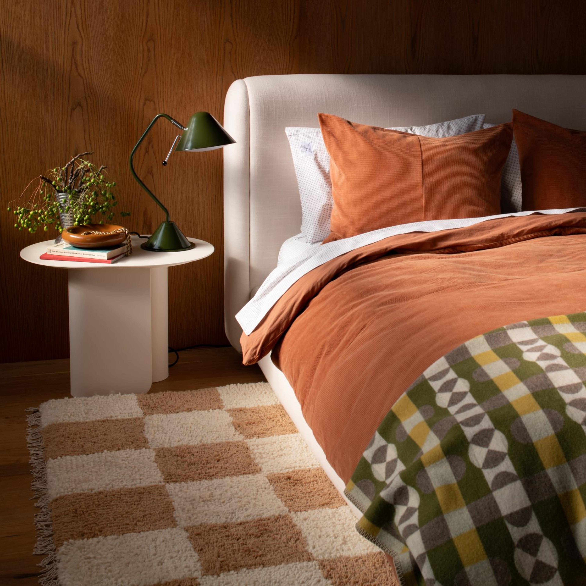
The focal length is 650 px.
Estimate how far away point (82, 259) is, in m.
2.176
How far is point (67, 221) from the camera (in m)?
2.334
